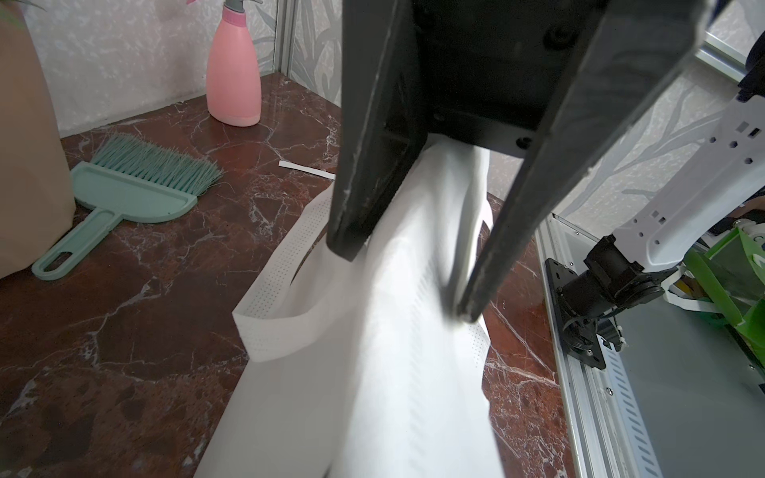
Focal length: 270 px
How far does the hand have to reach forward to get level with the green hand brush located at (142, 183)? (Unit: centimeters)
25 centimetres
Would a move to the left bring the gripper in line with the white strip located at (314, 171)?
Yes
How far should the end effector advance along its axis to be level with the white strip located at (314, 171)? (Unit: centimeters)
40 centimetres
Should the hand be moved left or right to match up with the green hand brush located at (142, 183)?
Left
